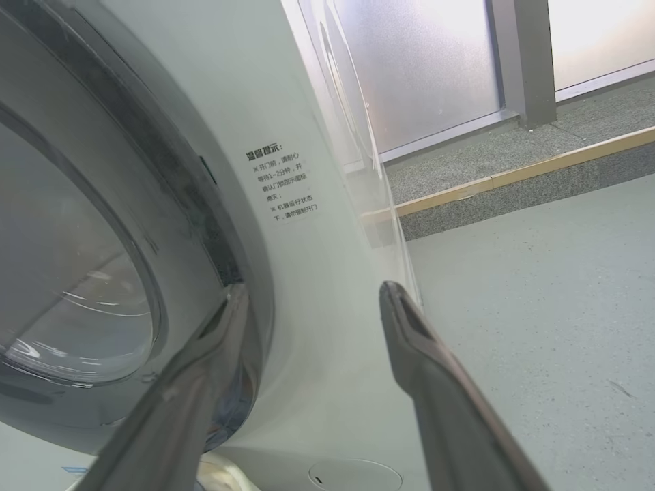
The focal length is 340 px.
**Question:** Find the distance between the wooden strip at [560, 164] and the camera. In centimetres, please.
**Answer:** Somewhere near 75.8 centimetres.

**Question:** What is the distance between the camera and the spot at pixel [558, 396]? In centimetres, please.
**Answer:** 45.3 centimetres from the camera.

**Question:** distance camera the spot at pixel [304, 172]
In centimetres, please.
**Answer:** It's about 19.0 centimetres away.

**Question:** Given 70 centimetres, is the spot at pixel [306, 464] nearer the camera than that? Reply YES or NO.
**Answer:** YES

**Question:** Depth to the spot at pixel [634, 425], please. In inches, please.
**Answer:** 15.6 inches from the camera.

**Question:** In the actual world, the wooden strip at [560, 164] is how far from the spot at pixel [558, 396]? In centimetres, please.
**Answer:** Around 53.0 centimetres, point to point.

